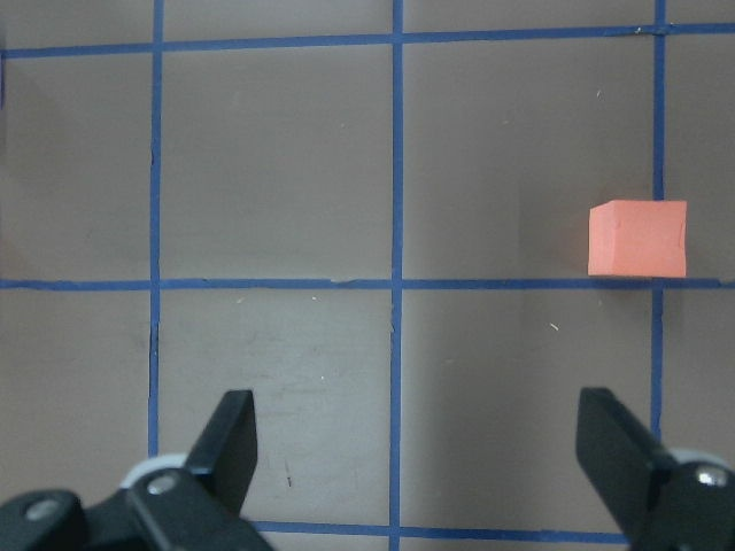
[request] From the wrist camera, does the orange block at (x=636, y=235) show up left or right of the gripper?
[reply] Right
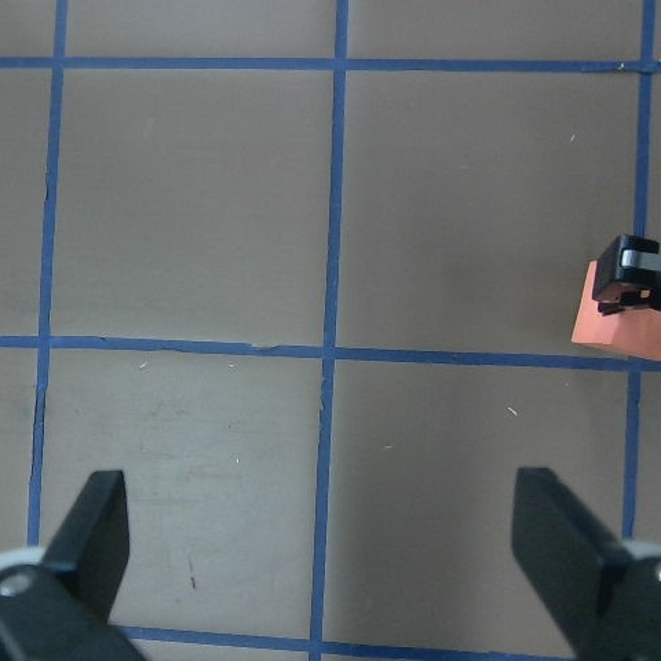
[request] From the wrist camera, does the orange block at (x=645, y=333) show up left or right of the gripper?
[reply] Right
